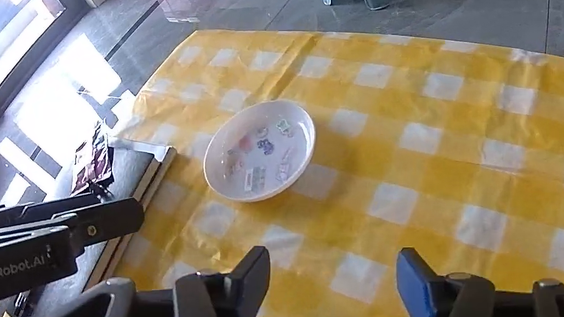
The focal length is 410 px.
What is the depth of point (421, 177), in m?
0.283
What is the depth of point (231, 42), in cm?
45.7
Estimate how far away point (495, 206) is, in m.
0.254
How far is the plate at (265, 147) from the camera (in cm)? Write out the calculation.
Actual span ≈ 9.7 cm
Edge pixels: (218, 193), (302, 109)
Span in pixels = sqrt((302 - 218)^2 + (193 - 109)^2) = 119 px
Depth = focal length * actual span / span in pixels = 410 * 9.7 / 119 = 33.4 cm
